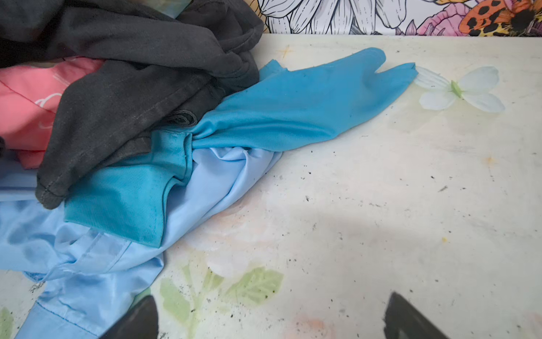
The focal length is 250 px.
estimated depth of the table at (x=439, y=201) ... 238mm
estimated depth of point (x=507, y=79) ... 303mm
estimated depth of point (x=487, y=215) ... 224mm
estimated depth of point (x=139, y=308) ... 85mm
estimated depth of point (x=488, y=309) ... 187mm
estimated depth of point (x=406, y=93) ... 318mm
